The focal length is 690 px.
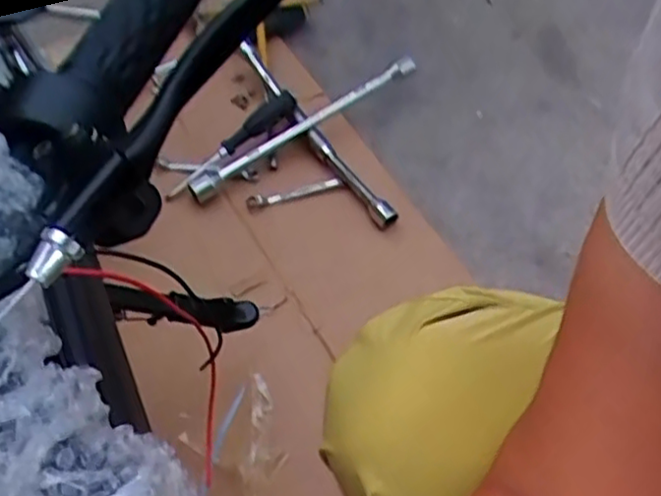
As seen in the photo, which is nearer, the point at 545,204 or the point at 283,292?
the point at 283,292

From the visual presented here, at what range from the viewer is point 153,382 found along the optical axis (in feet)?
2.119

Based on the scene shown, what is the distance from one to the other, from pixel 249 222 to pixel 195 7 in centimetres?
52.2

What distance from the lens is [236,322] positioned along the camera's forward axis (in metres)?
0.653

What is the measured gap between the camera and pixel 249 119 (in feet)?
2.957

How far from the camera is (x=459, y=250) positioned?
85.0 centimetres

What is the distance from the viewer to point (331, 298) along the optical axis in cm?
80.3

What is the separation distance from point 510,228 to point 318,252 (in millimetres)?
246

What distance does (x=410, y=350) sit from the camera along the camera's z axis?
35.0 centimetres

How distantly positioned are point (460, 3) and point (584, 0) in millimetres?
194

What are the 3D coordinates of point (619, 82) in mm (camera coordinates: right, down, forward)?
(418, -240, 999)

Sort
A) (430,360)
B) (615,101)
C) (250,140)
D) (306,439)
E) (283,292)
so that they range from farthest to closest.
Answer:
1. (615,101)
2. (250,140)
3. (283,292)
4. (306,439)
5. (430,360)

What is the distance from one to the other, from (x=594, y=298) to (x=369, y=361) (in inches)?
4.76

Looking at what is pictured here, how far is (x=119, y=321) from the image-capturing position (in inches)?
24.30

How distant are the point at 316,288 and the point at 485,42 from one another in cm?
53.0

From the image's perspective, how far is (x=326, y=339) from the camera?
30.66 inches

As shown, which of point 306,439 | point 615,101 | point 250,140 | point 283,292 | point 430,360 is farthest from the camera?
point 615,101

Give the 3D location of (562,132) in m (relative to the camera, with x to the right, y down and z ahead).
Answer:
(0.323, -0.161, 0.964)

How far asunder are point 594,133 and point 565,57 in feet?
0.533

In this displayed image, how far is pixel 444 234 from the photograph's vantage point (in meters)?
0.862

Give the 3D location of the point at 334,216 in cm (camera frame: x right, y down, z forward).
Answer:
(0.6, -4.0, 86.6)

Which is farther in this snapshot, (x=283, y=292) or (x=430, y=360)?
(x=283, y=292)
